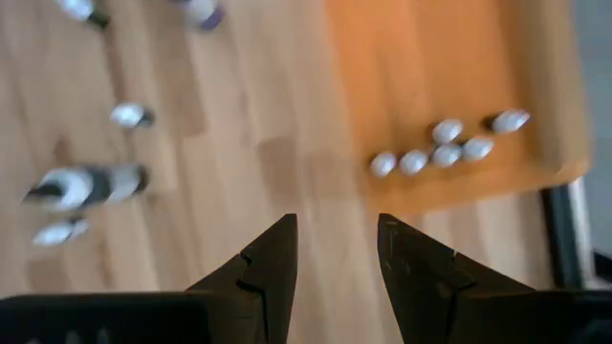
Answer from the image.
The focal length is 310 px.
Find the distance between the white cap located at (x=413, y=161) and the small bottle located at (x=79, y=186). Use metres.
Looks like 0.270m.
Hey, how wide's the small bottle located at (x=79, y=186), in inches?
Around 1.2in across.
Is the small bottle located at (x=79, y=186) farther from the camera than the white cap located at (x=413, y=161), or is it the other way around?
the white cap
